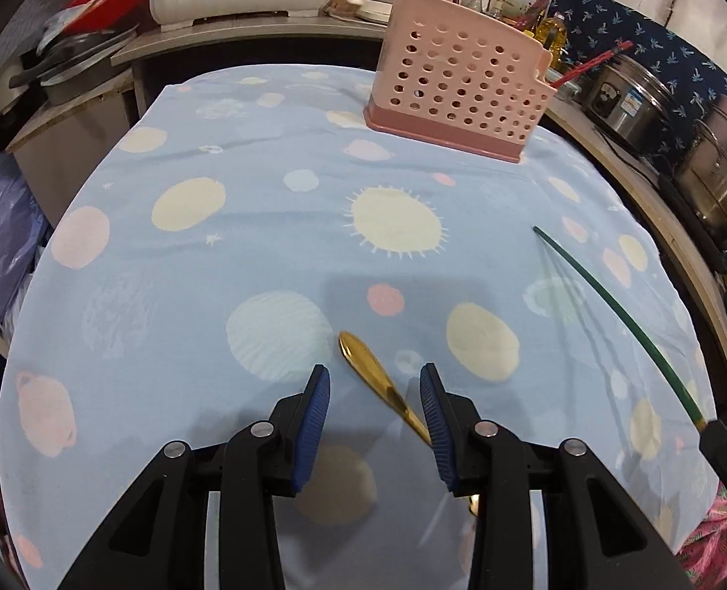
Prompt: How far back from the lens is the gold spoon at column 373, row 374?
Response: It's roughly 13.2 centimeters from the lens.

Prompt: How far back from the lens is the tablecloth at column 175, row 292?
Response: It's roughly 13.4 centimeters from the lens.

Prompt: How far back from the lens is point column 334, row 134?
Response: It's roughly 24.1 centimeters from the lens.

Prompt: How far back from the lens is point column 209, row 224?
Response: It's roughly 16.0 centimeters from the lens.

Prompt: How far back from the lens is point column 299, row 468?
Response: It's roughly 6.9 centimeters from the lens.

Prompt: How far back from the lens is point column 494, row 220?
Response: It's roughly 21.7 centimeters from the lens.

